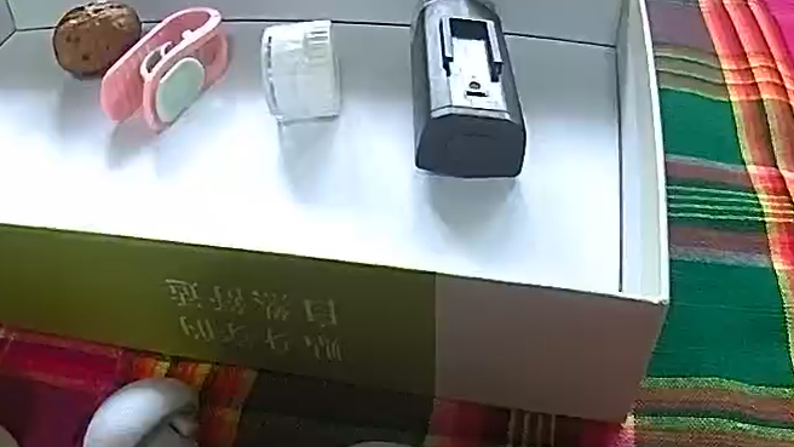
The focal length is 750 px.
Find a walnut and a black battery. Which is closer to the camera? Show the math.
Walnut: pixel (97, 35), depth ≈ 20.9 cm
Black battery: pixel (466, 102), depth ≈ 17.1 cm
Depths: 17.1 < 20.9
Closer: black battery
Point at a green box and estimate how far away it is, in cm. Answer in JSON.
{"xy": [536, 360], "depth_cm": 12.7}
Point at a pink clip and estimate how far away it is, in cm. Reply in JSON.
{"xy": [167, 84], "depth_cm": 19.7}
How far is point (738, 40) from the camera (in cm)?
23.2
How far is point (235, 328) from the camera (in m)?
0.138
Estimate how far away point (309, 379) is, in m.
0.147
